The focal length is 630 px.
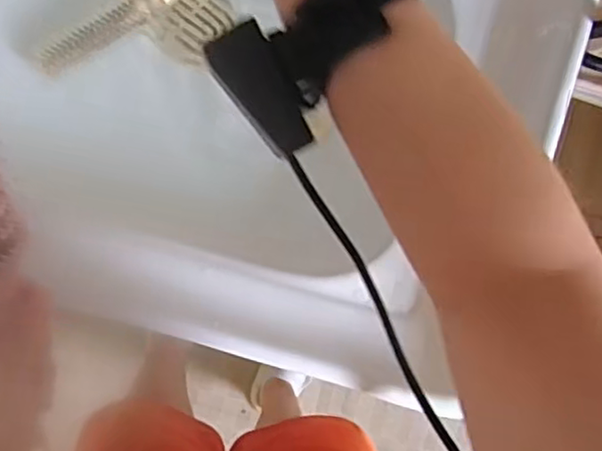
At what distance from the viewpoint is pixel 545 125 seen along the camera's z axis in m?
0.470

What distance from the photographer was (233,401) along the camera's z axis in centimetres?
122.4

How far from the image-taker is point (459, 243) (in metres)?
0.263

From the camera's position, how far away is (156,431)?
0.679 meters

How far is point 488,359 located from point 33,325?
0.741 ft

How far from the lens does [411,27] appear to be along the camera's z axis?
26.6 centimetres

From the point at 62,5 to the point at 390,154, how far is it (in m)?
0.419

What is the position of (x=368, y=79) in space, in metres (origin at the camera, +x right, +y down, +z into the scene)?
(0.029, -0.065, 0.273)

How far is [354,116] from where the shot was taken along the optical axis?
0.280m

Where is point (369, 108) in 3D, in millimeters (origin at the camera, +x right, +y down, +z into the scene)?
(30, -52, 276)

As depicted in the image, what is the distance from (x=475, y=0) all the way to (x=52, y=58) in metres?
0.345

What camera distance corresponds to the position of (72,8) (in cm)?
56.1

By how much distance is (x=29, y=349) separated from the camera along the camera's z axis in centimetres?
33.0

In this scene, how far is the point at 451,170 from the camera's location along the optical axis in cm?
26.3

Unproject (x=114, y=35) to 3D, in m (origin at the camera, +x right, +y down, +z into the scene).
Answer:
(-0.158, -0.162, 0.516)
